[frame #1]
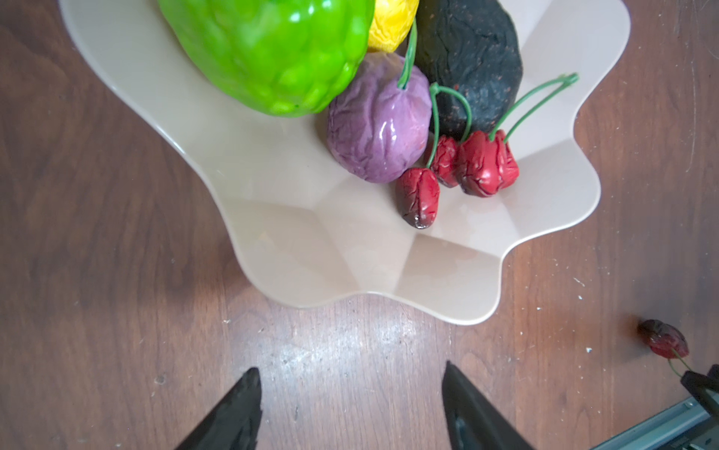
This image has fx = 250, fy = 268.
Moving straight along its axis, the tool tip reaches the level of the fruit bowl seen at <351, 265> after 4.4 centimeters.
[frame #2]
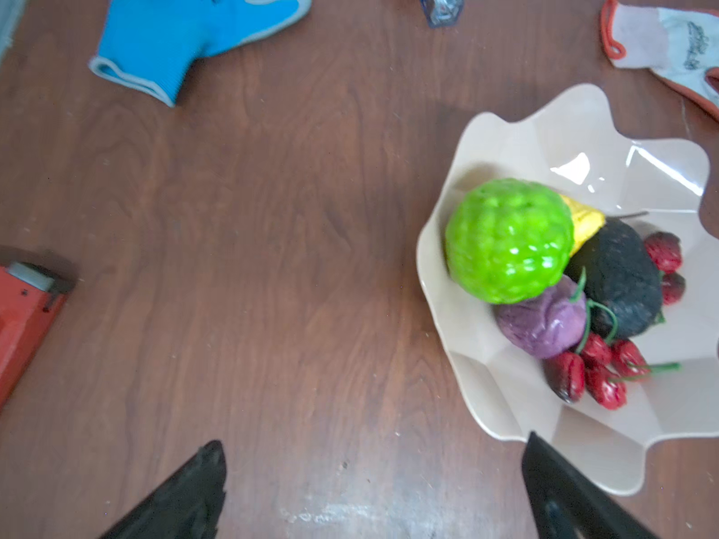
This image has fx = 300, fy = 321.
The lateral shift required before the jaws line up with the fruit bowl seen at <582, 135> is 16.9 centimeters right.
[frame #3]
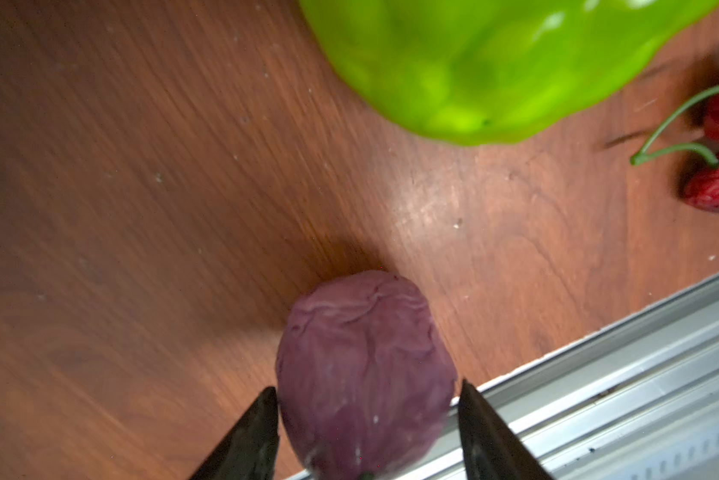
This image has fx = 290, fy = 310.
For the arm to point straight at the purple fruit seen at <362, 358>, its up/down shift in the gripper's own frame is 2.4 centimeters up.
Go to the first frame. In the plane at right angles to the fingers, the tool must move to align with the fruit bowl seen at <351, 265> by 0.0 centimeters left and 1.7 centimeters up.
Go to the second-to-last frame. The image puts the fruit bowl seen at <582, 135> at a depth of 24.4 centimeters.
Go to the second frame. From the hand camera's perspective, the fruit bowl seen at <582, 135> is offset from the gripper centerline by 7.4 centimeters up.
